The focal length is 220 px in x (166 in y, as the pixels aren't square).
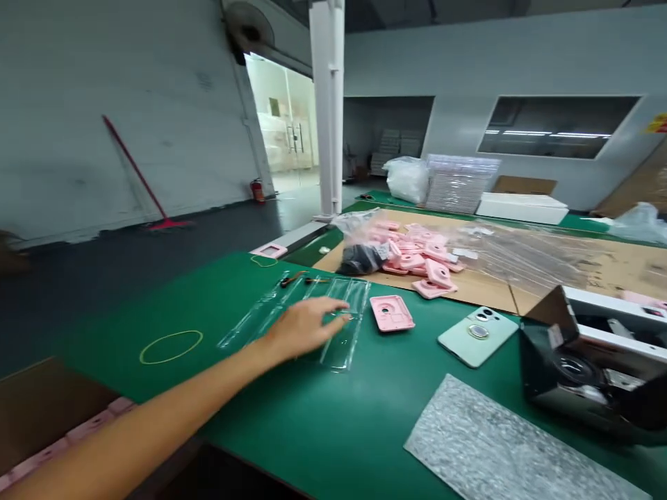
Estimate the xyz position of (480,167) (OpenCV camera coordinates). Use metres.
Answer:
(0.682, -0.509, 0.919)

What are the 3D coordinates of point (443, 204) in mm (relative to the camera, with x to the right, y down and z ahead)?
(608, -332, 1118)

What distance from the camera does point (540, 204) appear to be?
98.4 centimetres

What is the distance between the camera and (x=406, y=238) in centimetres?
67.8

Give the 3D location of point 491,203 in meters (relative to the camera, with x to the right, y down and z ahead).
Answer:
(0.844, -0.332, 1.045)

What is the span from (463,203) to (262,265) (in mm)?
1052

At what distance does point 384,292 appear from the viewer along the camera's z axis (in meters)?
0.492

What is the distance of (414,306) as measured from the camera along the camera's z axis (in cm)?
44.6

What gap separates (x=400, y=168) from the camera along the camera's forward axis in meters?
1.247

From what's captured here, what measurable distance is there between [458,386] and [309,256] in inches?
21.14

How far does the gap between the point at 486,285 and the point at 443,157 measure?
905 millimetres

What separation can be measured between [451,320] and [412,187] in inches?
44.46

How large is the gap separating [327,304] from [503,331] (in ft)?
1.140

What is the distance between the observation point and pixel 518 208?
1004 millimetres

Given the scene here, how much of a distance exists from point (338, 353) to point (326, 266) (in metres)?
0.314

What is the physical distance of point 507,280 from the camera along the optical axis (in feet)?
1.615

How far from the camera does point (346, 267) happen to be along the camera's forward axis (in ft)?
1.864

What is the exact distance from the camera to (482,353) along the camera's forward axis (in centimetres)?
32.9
